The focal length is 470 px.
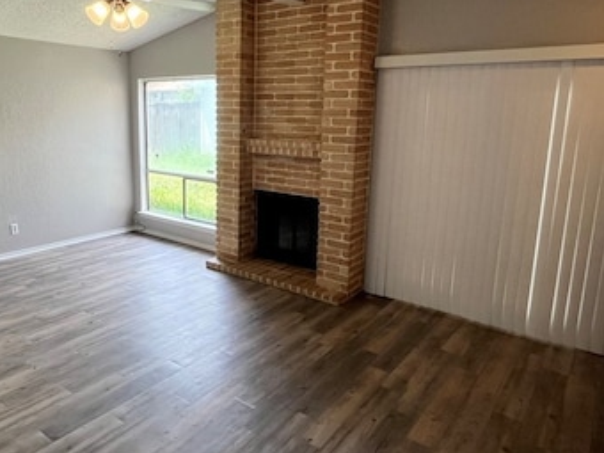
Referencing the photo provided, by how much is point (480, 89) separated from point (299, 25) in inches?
63.3

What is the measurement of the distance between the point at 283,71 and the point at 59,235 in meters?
3.28

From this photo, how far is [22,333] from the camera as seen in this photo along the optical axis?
3.20 meters

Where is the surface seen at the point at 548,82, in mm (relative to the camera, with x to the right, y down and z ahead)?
(1624, -984, 3298)

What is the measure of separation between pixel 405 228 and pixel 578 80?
1.56 meters

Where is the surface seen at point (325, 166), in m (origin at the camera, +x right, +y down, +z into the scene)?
(0.18, -0.53, 4.00)

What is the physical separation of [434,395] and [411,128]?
79.1 inches

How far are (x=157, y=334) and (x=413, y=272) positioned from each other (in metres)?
2.13

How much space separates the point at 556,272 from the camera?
351 cm

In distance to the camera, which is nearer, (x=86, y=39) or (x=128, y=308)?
(x=128, y=308)

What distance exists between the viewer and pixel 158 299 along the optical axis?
3.92 metres

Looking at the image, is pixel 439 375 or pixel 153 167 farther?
pixel 153 167

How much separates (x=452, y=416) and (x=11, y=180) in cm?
464

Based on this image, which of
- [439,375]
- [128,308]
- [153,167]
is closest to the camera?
[439,375]

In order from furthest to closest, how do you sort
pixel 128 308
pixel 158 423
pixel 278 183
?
pixel 278 183, pixel 128 308, pixel 158 423

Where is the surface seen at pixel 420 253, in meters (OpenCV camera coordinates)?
(0.94, 0.20, 3.99)

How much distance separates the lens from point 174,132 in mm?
5599

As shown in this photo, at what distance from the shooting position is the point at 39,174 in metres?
4.94

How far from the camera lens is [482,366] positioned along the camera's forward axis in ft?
10.5

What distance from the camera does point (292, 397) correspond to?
2.73 metres

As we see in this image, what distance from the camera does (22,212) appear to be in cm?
483

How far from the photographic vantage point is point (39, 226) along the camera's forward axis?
5.04 m

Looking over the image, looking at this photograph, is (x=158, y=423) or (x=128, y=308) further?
(x=128, y=308)
